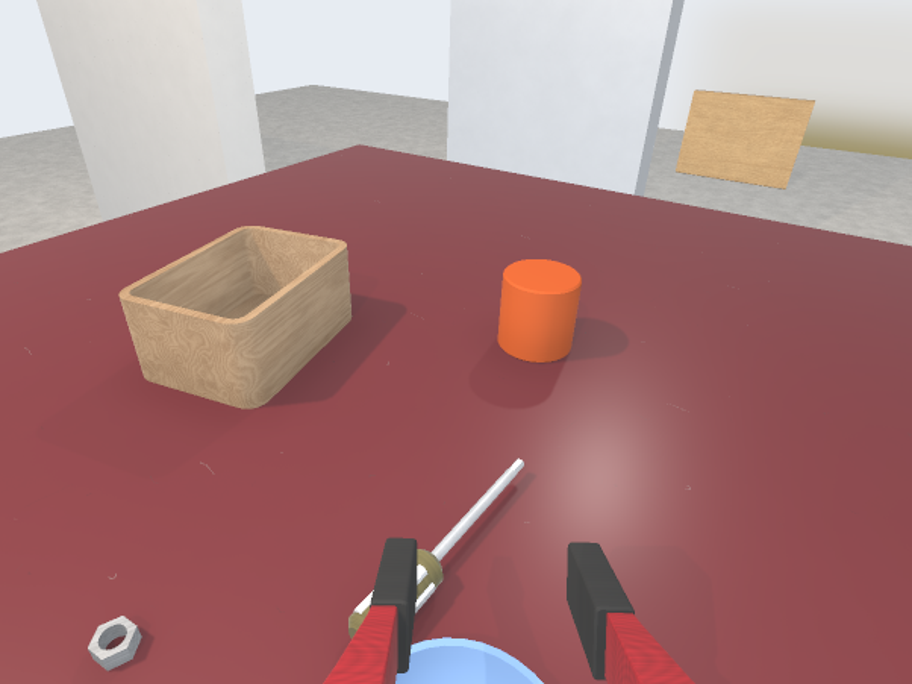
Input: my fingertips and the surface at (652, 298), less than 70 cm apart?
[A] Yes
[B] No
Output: A
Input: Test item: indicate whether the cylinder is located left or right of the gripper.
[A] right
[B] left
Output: A
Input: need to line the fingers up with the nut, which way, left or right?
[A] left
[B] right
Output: A
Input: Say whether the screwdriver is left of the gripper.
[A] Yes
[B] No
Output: A
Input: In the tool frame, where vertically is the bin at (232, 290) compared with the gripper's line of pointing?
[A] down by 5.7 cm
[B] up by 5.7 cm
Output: B
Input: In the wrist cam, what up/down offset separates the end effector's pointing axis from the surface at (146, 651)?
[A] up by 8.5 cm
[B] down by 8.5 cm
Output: B
